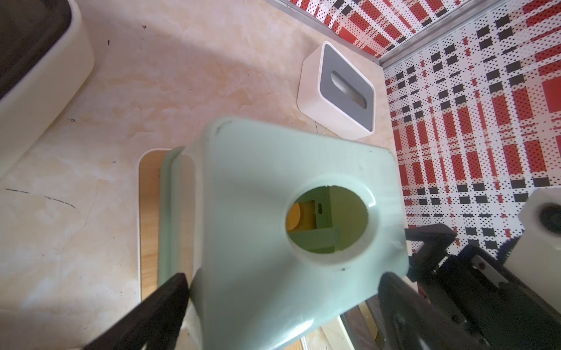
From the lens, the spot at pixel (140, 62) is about 9.6 inches away.
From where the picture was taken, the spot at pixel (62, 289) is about 7.2 inches away.
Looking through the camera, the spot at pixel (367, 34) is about 22.4 inches away.
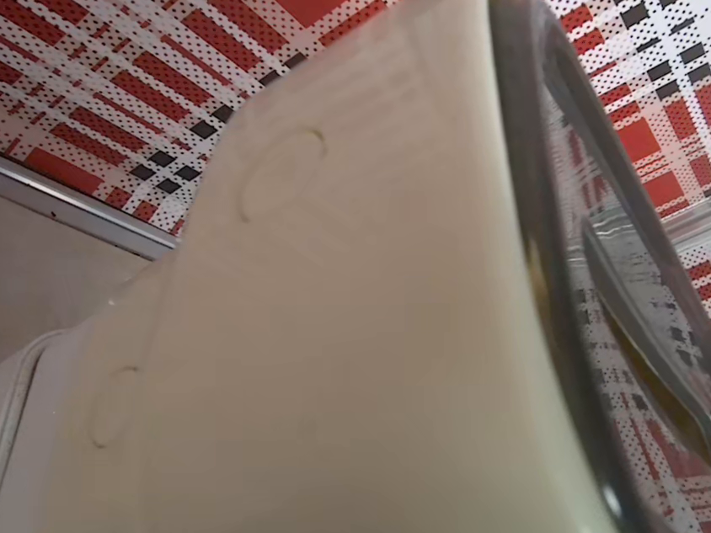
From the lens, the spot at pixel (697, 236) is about 28.0 inches away.
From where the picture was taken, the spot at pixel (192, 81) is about 22.0 inches away.
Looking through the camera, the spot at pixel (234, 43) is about 20.5 inches away.
